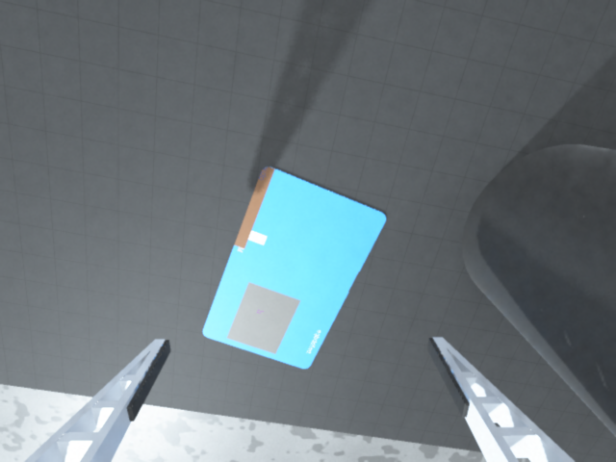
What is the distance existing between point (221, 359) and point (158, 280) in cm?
5.0

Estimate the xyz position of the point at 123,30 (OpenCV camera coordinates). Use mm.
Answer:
(-63, -69, 118)

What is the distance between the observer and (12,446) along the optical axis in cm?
19.1

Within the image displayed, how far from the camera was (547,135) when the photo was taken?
130 mm

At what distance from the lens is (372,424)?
18.2cm

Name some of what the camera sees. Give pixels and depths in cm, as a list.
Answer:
- card (291, 269): 14.9 cm

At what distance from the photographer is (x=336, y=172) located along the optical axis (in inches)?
5.31

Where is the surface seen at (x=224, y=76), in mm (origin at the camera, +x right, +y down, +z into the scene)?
(-30, -55, 123)

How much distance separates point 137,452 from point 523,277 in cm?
21.5

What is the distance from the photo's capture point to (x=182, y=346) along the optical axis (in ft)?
0.54

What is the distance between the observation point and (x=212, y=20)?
11.7cm

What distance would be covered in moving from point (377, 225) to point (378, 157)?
0.03m

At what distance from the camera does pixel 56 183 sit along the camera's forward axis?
0.447 feet

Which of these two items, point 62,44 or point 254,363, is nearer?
point 62,44

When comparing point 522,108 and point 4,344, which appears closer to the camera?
point 522,108

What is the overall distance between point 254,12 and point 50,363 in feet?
0.60

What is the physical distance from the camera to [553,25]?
0.12 meters
